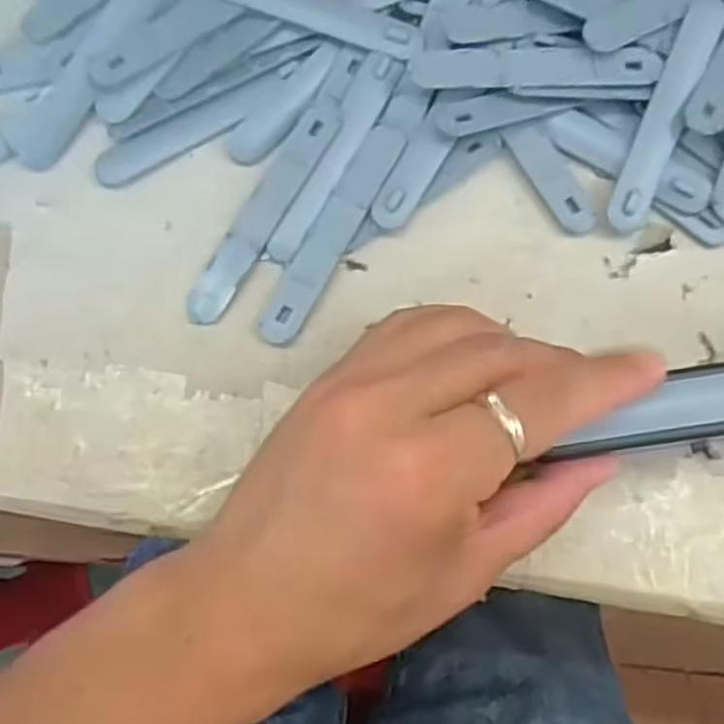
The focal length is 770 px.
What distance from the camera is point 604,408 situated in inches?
8.79

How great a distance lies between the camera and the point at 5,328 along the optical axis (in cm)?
28.5

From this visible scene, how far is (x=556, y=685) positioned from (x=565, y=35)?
344 millimetres

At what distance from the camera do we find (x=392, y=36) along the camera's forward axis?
0.296m

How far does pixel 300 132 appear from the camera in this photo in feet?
0.977

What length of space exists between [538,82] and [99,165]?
0.561 ft

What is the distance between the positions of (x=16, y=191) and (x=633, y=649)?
34.96 inches

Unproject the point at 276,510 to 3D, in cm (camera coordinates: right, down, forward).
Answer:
(-2.4, 4.2, 21.5)

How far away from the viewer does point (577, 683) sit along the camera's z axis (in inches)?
17.43

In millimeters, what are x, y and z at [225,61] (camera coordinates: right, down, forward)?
(-54, -119, 303)

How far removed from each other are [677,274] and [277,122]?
16.6 cm

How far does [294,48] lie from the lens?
11.90 inches

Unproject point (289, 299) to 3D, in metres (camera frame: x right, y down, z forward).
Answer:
(-0.027, -0.023, 0.286)

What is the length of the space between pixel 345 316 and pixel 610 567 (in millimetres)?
131

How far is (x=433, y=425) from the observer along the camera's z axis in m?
0.208

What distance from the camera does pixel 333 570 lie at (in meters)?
0.208

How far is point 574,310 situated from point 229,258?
0.132 metres

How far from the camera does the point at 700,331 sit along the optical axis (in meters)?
0.290
